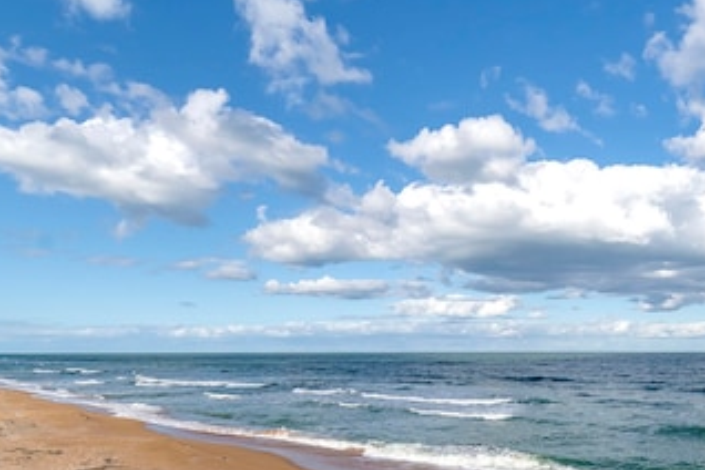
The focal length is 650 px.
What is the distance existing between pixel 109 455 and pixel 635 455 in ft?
66.2

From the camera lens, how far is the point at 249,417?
3886 centimetres

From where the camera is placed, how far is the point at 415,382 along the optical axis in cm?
7511

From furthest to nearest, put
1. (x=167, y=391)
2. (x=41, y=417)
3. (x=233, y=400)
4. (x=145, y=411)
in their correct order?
1. (x=167, y=391)
2. (x=233, y=400)
3. (x=145, y=411)
4. (x=41, y=417)

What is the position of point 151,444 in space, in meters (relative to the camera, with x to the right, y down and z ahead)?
(-7.81, 8.32, 24.91)

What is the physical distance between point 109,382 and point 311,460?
58.7 meters

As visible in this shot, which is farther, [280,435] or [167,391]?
[167,391]

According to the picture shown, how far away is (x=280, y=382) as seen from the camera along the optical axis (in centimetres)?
7420

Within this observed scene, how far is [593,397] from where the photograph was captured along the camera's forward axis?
170 feet

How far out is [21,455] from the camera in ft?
70.7

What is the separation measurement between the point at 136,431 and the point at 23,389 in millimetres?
36920

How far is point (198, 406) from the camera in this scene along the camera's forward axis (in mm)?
45825

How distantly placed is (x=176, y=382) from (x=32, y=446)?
178ft

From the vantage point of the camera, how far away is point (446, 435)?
3108 centimetres

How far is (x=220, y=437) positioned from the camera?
29.6 m

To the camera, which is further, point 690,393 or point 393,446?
point 690,393

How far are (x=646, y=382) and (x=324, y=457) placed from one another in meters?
59.4

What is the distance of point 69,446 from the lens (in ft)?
78.5

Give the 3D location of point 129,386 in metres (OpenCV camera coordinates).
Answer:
(-23.14, 16.23, 67.08)

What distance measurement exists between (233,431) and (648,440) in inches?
788

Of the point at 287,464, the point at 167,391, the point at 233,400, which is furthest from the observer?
the point at 167,391

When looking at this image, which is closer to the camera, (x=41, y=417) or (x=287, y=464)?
(x=287, y=464)

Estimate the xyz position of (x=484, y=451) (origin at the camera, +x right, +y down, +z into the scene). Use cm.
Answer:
(549, 911, 2607)
